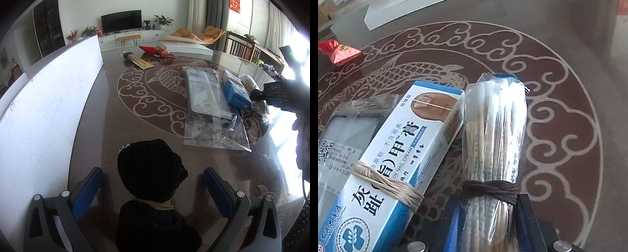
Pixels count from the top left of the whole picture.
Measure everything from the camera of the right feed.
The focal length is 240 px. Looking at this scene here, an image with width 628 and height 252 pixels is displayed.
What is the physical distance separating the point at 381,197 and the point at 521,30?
19.1 centimetres

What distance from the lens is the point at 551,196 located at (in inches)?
4.85

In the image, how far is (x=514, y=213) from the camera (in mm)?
101

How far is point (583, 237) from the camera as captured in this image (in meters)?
0.11

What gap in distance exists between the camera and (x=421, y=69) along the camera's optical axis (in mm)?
216

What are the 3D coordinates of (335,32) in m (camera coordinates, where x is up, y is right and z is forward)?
(0.182, -0.263, 0.373)

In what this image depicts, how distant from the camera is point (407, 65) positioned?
22.7cm

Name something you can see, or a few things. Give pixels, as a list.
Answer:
- clear packet (336,154)

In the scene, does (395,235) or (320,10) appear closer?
(395,235)

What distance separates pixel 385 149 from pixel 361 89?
4.78 inches

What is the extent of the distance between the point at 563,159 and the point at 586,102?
0.05 m

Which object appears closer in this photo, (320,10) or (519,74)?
(519,74)

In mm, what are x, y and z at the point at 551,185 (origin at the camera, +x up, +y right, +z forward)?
(-34, 45, 127)

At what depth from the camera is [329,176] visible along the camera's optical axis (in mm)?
158

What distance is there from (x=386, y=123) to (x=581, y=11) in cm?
22.4

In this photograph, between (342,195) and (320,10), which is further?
(320,10)

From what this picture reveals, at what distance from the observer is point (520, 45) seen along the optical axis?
203 mm

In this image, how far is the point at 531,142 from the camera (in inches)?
5.75
